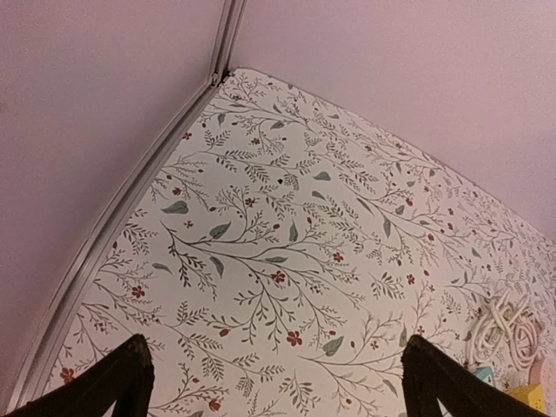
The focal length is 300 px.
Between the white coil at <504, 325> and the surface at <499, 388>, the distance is 12 centimeters.
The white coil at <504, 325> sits 37 centimeters from the camera.
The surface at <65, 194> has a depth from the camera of 25 centimeters.
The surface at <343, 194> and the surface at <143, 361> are 40 centimeters apart.
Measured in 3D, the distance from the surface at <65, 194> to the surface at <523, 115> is 77 centimeters.
